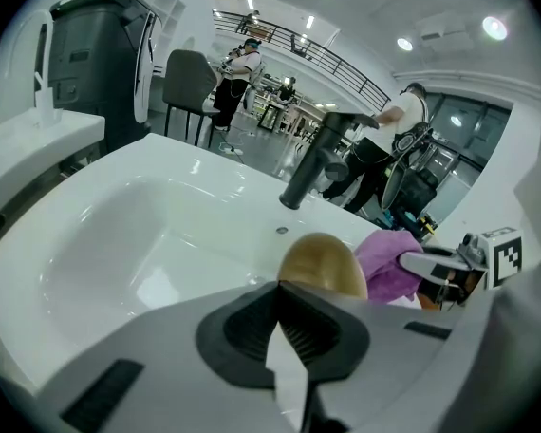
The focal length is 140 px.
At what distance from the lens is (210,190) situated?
8.49 inches

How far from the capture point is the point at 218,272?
0.232 metres

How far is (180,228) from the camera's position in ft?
0.749

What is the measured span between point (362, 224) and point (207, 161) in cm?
40.2

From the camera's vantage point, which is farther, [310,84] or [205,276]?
[310,84]

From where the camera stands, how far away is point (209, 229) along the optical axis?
0.229 m

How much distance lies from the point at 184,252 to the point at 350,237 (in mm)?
330

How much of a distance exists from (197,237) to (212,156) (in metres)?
0.164

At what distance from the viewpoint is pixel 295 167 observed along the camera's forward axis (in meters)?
1.928

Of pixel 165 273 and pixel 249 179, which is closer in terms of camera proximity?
pixel 165 273

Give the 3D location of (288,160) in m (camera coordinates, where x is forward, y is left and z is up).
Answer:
(1.996, -0.254, 0.815)

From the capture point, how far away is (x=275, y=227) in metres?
0.238

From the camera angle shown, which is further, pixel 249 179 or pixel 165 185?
pixel 249 179

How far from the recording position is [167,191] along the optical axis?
19.0 centimetres

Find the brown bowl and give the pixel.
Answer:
(322, 261)

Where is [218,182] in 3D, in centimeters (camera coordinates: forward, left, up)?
(23.3, 8.8, 5.7)

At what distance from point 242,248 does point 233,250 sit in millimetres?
17

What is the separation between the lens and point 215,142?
146.5cm
